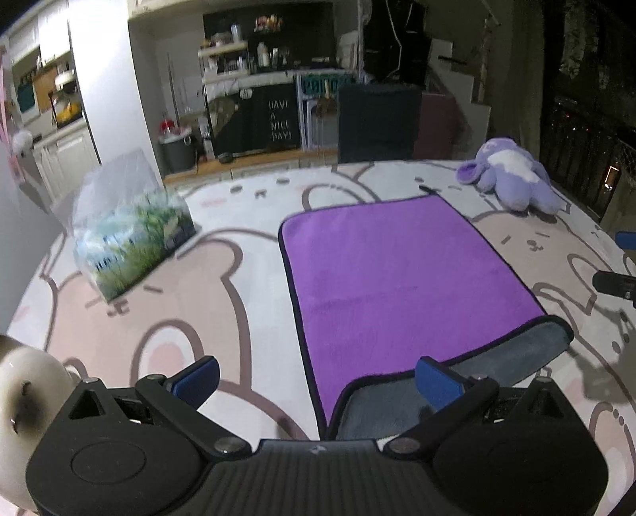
| the surface at <488, 253> range from camera (cm) | 36.2 |
| measured depth of the surface at <278, 38> (cm) | 142.1 |
| depth to the surface at <218, 402> (cm) | 23.9 |
| greater camera distance (the surface at <150, 123>, the surface at <490, 197>) | surface at <150, 123> |
| foreground pick, the surface at <229, 135> vs the surface at <359, 253> | surface at <359, 253> |
| Euclidean distance the surface at <488, 253> to the surface at <359, 253> (cm) | 18.6 |
| distance the surface at <229, 135> to the surface at <278, 38> (cm) | 78.2 |
